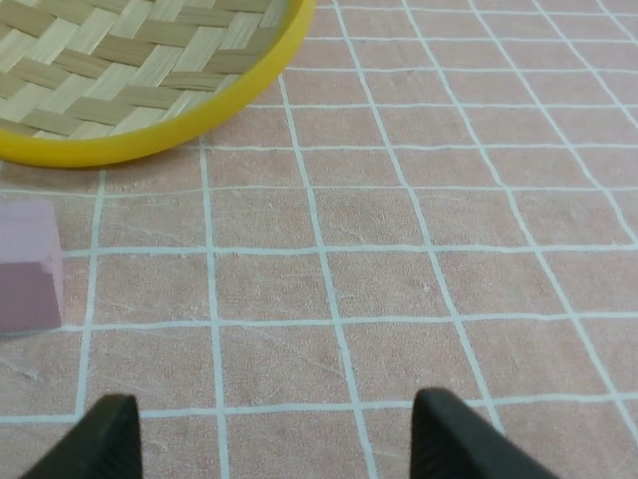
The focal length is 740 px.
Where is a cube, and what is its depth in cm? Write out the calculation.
Pixel: (6, 265)
Endpoints: (2, 203), (9, 331)
Size in pixels = √((9 − 2)² + (331 − 203)²) = 128 px
Real size ≈ 4.7 cm
Distance from the camera = focal length × real size / size in pixels = 740 × 4.7 / 128 = 27.2 cm
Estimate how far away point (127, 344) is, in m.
0.275
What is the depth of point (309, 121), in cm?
39.3
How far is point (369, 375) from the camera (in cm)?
26.8
